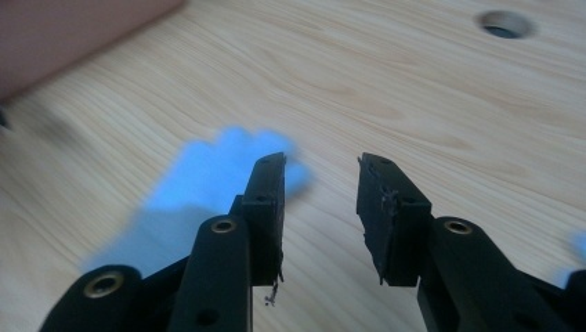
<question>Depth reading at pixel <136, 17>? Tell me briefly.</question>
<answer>Its depth is about 11.7 in.</answer>
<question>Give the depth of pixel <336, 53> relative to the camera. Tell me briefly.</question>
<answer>It's about 10.6 in away.</answer>
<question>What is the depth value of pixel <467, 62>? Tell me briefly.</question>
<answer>9.9 in or so.</answer>
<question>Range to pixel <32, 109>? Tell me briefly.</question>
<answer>That's 9.7 in.</answer>
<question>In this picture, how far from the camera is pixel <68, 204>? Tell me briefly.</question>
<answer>The camera is 7.6 in from pixel <68, 204>.</answer>
